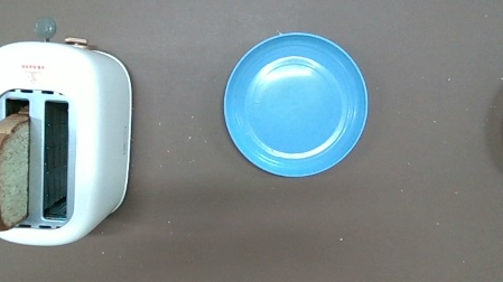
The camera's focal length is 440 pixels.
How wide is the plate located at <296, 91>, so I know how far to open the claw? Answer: It's about 19.8 cm across.
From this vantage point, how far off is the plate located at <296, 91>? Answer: 61.2 cm, roughly.
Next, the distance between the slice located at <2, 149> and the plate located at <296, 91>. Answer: Somewhere around 37.7 cm.
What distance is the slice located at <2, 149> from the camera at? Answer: About 39.8 cm from the camera.
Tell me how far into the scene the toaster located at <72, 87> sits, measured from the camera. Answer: Maybe 45.4 cm.
